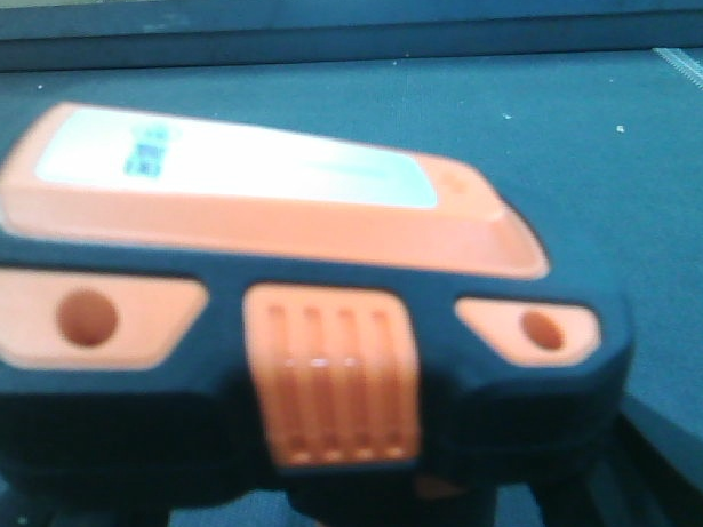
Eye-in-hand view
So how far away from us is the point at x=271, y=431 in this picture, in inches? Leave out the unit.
2.4
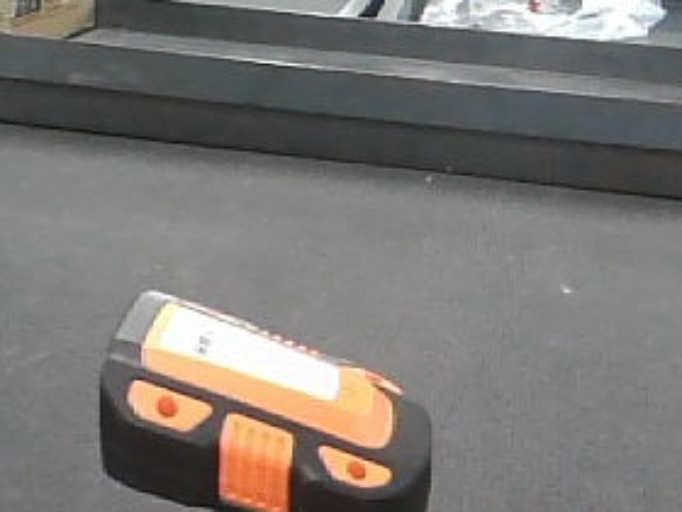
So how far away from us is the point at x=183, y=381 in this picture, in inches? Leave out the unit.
13.5
